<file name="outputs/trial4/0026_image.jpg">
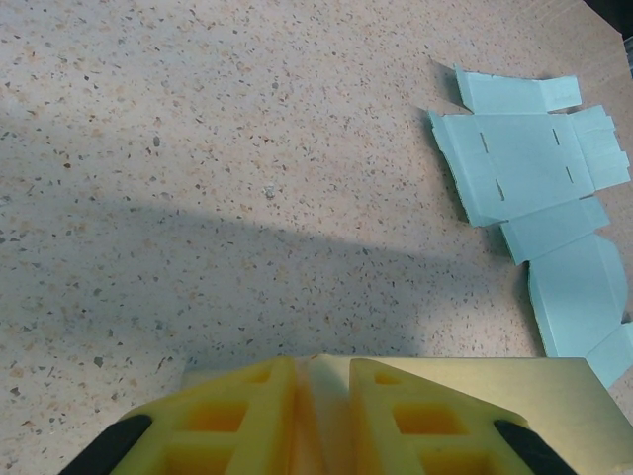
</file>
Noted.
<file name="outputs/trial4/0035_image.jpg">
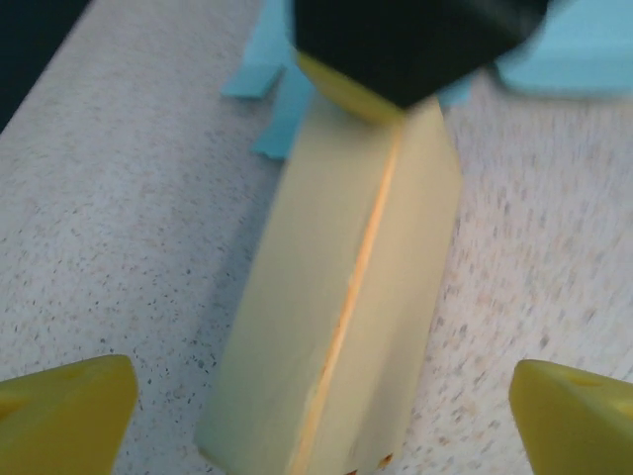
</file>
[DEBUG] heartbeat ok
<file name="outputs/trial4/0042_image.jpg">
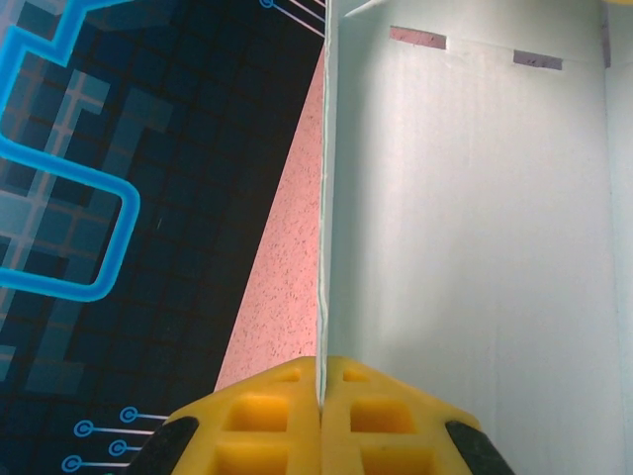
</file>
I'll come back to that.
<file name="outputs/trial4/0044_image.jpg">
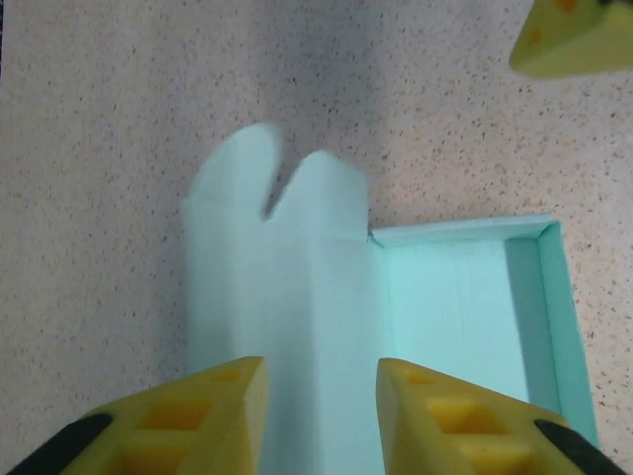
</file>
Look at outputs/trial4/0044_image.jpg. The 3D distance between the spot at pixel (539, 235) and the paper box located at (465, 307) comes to 65 mm.
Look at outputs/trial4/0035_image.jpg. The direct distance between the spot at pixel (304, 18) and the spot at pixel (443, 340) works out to 166 mm.
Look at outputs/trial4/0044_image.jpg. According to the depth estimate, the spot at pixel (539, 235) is 242 mm from the camera.
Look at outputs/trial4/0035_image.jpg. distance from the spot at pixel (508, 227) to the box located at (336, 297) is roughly 135 mm
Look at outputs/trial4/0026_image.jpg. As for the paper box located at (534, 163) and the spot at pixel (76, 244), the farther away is the paper box located at (534, 163).
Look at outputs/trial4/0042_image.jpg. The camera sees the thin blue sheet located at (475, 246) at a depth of 120 mm.
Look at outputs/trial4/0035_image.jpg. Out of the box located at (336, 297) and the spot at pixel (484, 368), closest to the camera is the box located at (336, 297).
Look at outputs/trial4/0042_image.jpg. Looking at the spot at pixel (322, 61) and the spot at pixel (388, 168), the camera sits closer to the spot at pixel (388, 168).
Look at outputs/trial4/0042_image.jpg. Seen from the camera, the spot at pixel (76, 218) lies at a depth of 384 mm.
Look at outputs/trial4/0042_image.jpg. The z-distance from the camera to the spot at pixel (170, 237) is 426 mm.
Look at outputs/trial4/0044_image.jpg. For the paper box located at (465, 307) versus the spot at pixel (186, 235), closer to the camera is the paper box located at (465, 307).
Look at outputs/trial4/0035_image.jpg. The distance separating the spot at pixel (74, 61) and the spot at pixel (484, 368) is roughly 464 mm.
